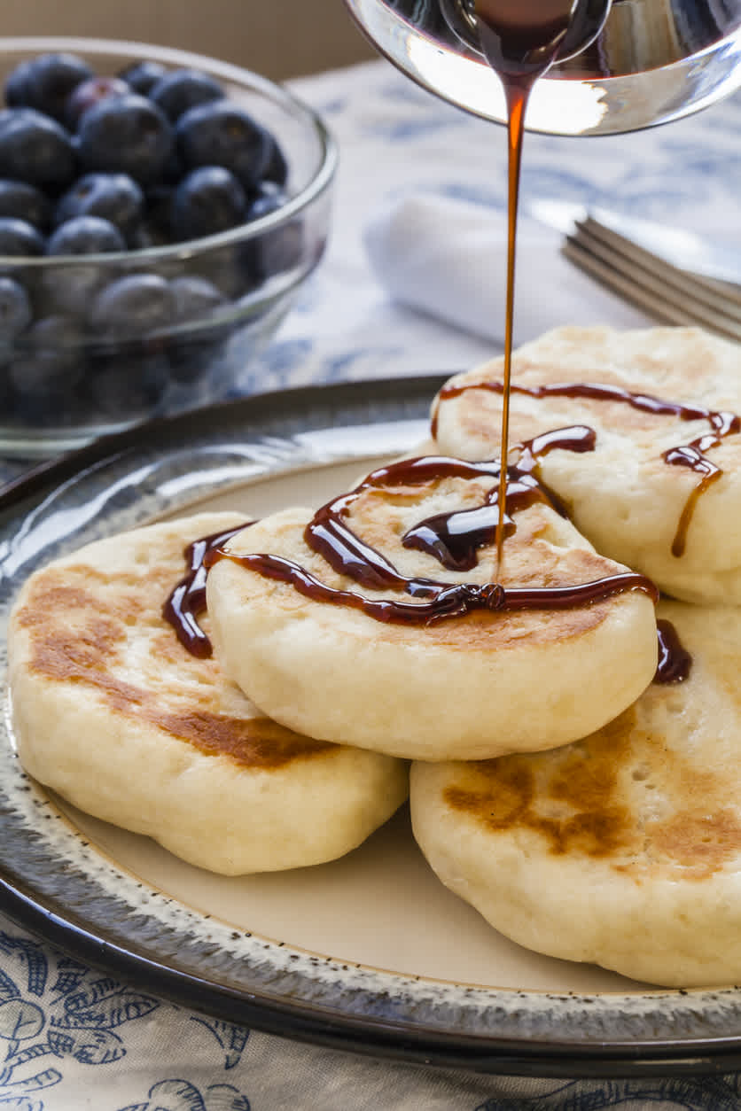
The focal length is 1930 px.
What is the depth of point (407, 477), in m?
0.390
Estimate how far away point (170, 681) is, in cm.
37.1
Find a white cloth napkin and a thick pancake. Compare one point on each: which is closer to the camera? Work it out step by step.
White cloth napkin: pixel (473, 269), depth ≈ 53.8 cm
Thick pancake: pixel (434, 655), depth ≈ 34.2 cm
Depths: 34.2 < 53.8
Closer to the camera: thick pancake
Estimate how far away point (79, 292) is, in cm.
46.2
